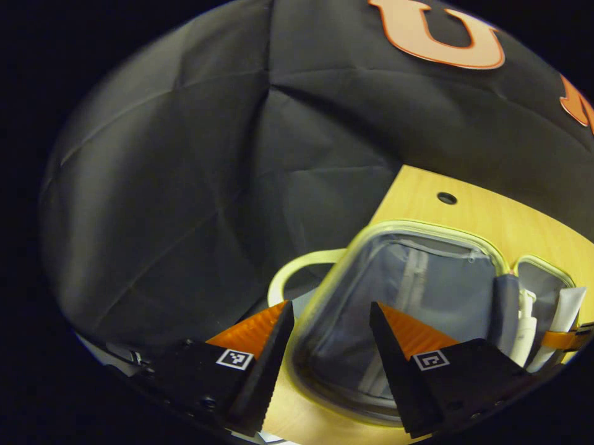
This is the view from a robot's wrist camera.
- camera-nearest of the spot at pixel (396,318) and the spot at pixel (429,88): The spot at pixel (396,318)
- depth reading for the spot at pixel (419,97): 300 mm
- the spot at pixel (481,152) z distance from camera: 290 mm
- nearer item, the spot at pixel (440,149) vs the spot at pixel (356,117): The spot at pixel (440,149)
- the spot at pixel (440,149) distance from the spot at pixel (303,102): 402 mm
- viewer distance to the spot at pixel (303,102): 469 mm
